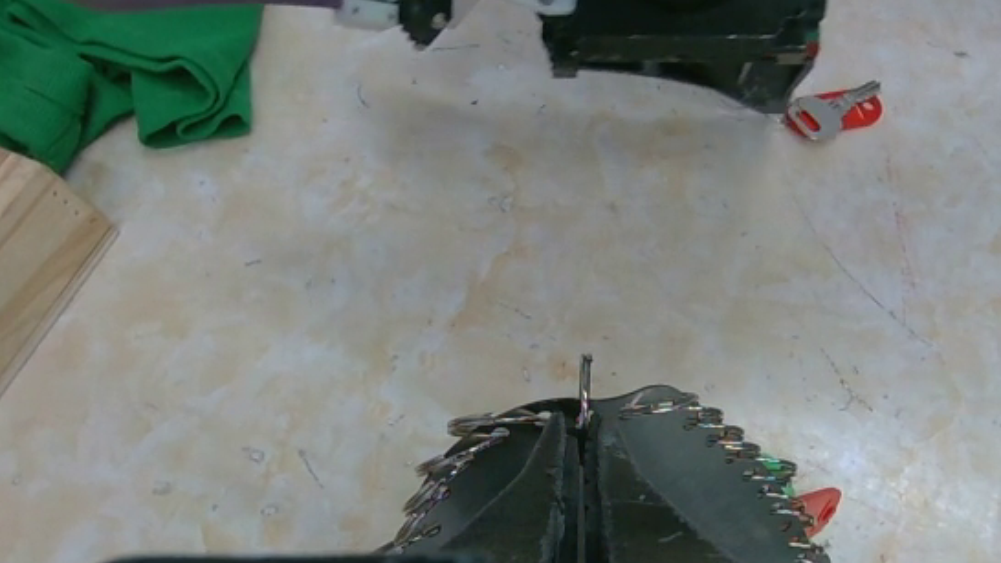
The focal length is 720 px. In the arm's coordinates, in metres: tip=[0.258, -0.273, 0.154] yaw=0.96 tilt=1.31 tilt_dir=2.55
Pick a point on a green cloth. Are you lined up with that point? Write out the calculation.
Green cloth: pixel (72, 70)
Spot straight below the gripper: (620, 545)
Offset right in the image ≈ -0.253 m
Offset up in the image ≈ 0.213 m
Image right, in the arm's axes = (cos(yaw), sin(yaw)) = (cos(0.96), sin(0.96)) = (0.574, 0.819)
Image up, in the arm's axes = (-sin(yaw), cos(yaw)) = (-0.819, 0.574)
Move = offset right * image right + offset up * image up = -0.253 * (0.574, 0.819) + 0.213 * (-0.819, 0.574) = (-0.320, -0.085) m
New position = tip + move = (0.258, -0.273) + (-0.320, -0.085) = (-0.062, -0.358) m
Distance to move = sqrt((-0.320)^2 + (-0.085)^2) = 0.331 m
Lined up (within 0.02 m)? 0.331 >= 0.02, so no
